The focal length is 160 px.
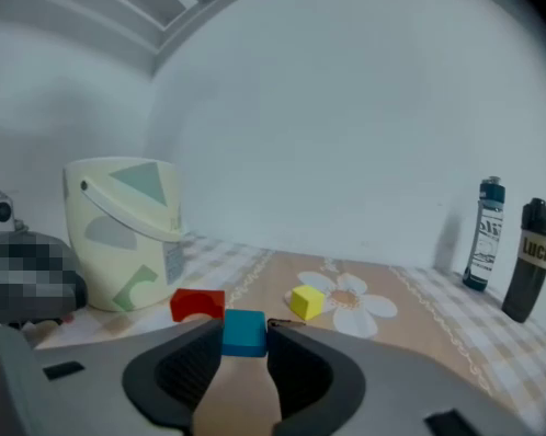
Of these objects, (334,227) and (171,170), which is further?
(334,227)

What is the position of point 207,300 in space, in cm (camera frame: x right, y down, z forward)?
(-7.4, 9.6, 16.6)

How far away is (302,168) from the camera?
43.9cm

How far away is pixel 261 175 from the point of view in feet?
1.519

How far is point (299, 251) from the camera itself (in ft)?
1.491

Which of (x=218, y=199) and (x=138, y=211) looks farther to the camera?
(x=218, y=199)

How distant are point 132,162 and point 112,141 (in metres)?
0.546

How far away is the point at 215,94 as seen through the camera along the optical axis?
1.535 ft

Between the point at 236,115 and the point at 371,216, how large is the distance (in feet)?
1.550

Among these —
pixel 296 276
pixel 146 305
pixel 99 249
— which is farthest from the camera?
pixel 296 276

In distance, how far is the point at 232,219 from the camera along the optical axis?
0.493 meters

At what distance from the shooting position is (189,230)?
53.3 centimetres

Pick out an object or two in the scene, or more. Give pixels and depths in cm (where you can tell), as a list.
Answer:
- blue block (246, 333)
- plain white wall (330, 125): 41.4 cm

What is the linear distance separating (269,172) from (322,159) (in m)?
0.146

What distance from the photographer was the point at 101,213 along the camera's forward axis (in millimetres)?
121

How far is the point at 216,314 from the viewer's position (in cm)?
15.8

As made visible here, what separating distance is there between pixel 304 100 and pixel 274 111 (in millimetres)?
87

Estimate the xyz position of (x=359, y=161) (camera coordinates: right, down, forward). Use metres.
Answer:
(0.222, -0.146, 0.410)
